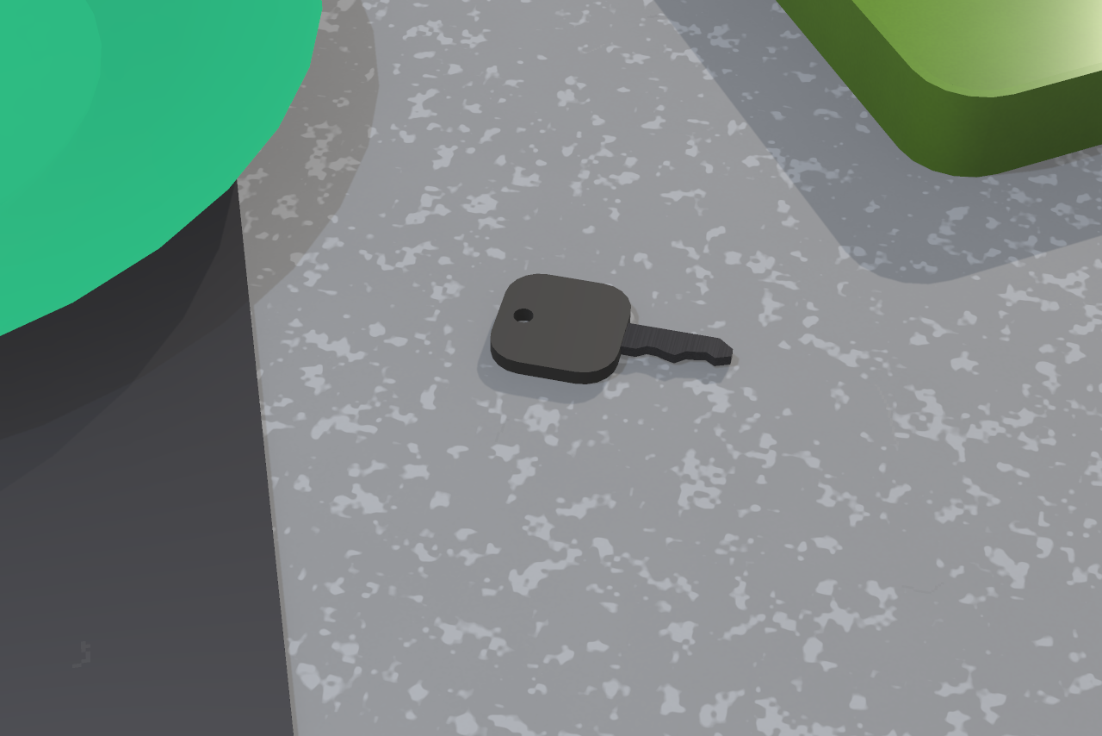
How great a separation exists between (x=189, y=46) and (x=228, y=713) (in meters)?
0.171

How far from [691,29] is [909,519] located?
152 mm

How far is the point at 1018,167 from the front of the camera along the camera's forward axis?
1.485ft

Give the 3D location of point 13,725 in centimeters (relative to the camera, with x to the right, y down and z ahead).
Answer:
(-8.9, 5.9, 34.8)

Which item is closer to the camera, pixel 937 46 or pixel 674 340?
pixel 674 340

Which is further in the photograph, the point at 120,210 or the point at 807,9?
the point at 807,9

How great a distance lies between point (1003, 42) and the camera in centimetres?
47.9

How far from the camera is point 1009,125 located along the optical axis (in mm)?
442

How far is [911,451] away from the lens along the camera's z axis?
39.5 cm

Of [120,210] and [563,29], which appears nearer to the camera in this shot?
[120,210]

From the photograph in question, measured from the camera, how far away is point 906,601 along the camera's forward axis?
0.369 m

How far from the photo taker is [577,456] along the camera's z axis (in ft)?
1.290

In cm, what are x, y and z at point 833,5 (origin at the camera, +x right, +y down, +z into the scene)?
(6.3, -8.1, 46.8)

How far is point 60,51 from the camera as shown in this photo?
1.543 feet

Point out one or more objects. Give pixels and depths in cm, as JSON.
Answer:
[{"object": "key", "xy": [583, 332], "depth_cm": 41.2}]

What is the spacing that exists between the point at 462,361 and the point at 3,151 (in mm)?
115

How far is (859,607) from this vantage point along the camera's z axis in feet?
1.209

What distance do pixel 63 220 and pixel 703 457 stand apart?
0.451ft
